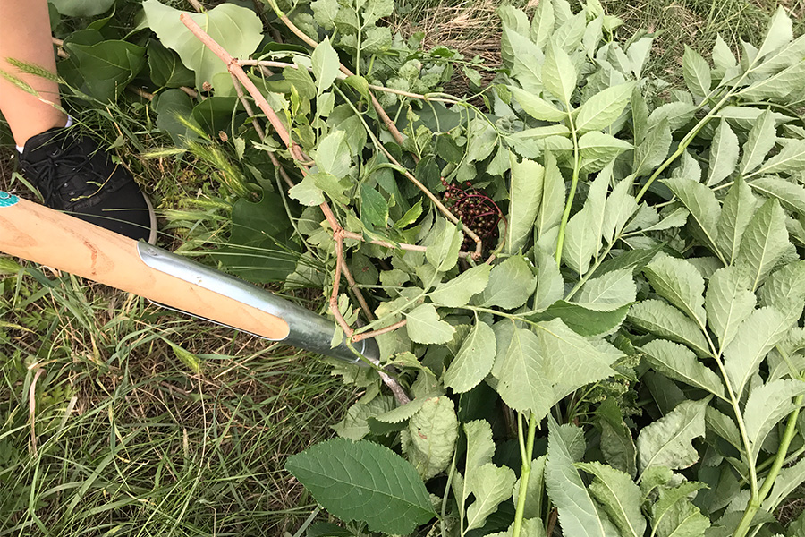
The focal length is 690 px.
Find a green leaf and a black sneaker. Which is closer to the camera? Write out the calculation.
Green leaf: at (586, 228), depth ~ 62.3 cm
Black sneaker: at (88, 183), depth ~ 92.2 cm
Comparison: 62.3 < 92.2
Closer to the camera: green leaf
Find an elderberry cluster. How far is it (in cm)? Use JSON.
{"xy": [473, 212], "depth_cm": 70.9}
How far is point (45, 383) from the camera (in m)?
0.934
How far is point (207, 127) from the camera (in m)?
0.816
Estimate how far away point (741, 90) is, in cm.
75.6
